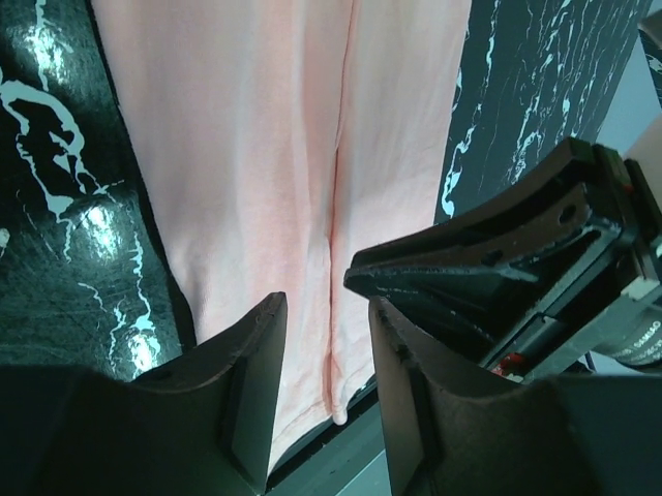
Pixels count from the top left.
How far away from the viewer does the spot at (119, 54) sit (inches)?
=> about 5.3in
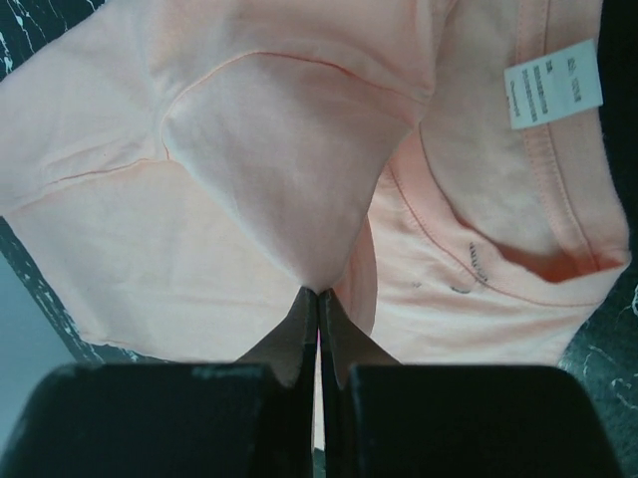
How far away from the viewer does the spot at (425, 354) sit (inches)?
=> about 10.5in
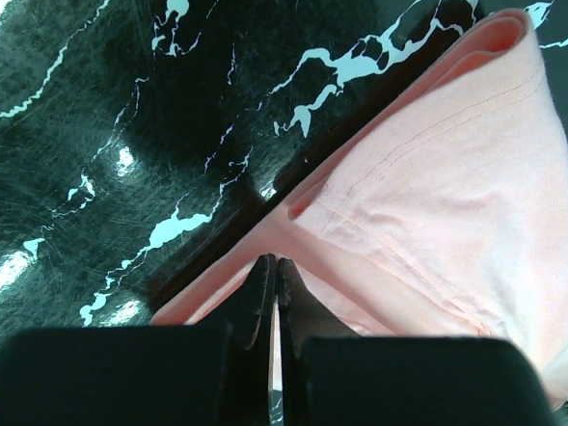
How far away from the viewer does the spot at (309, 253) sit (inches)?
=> about 7.2in
